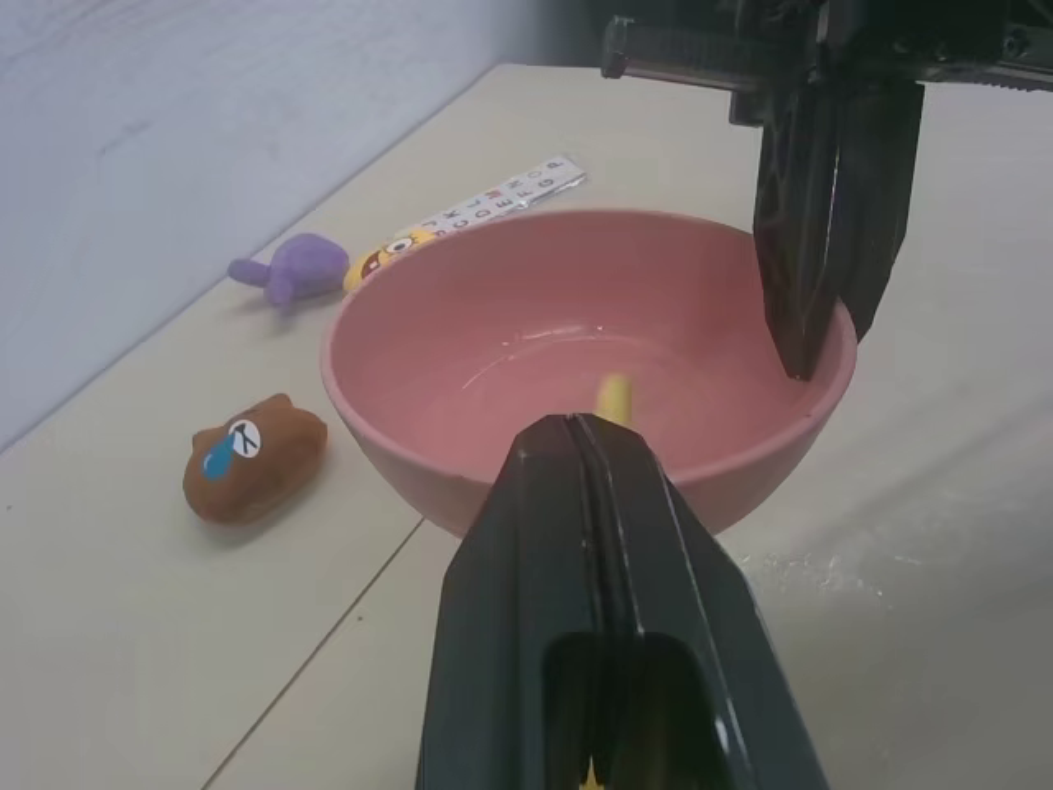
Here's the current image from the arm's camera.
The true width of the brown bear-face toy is 6 cm.
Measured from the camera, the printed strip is 64 cm away.
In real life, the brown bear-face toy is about 9 cm long.
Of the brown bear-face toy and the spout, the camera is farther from the brown bear-face toy.
